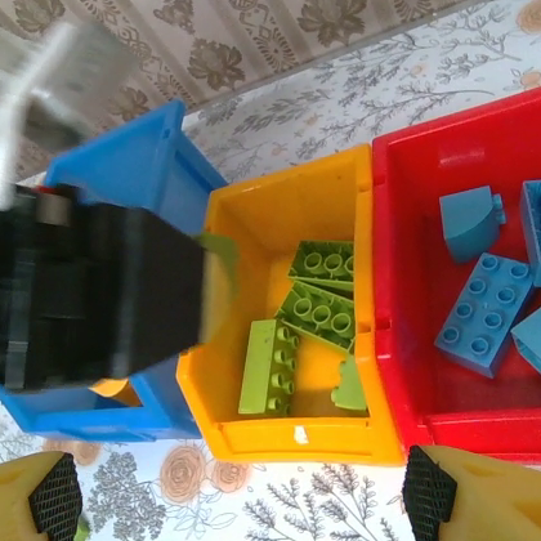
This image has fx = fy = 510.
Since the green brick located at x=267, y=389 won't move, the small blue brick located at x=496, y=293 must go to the left in the image to meet it.
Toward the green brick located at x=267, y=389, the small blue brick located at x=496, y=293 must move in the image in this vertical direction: down.
